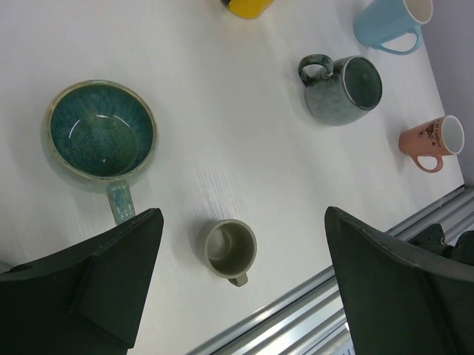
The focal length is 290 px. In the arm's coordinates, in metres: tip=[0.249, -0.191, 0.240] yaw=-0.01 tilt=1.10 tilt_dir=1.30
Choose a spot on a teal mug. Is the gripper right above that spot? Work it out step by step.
Teal mug: pixel (99, 133)
Where the gripper would land: (160, 221)
Offset right in the image ≈ -0.074 m
Offset up in the image ≈ 0.096 m
Image right, in the arm's axes = (cos(yaw), sin(yaw)) = (cos(-0.01), sin(-0.01)) = (1.000, -0.010)
Image up, in the arm's axes = (-sin(yaw), cos(yaw)) = (0.010, 1.000)
Move = offset right · image right + offset up · image up = -0.074 · (1.000, -0.010) + 0.096 · (0.010, 1.000) = (-0.073, 0.097) m
Target = tip + move = (0.249, -0.191) + (-0.073, 0.097) = (0.176, -0.094) m
Distance to move = √((-0.073)² + 0.097²) = 0.121 m
Lined up (within 0.02 m)? 0.121 ≥ 0.02, so no
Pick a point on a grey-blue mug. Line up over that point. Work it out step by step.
Grey-blue mug: pixel (344, 89)
Where the gripper would land: (160, 221)
Offset right in the image ≈ 0.219 m
Offset up in the image ≈ 0.179 m
Image right, in the arm's axes = (cos(yaw), sin(yaw)) = (cos(-0.01), sin(-0.01)) = (1.000, -0.010)
Image up, in the arm's axes = (-sin(yaw), cos(yaw)) = (0.010, 1.000)
Move = offset right · image right + offset up · image up = 0.219 · (1.000, -0.010) + 0.179 · (0.010, 1.000) = (0.221, 0.177) m
Target = tip + move = (0.249, -0.191) + (0.221, 0.177) = (0.470, -0.014) m
Distance to move = √(0.221² + 0.177²) = 0.283 m
Lined up to begin with (within 0.02 m)? 0.283 ≥ 0.02, so no
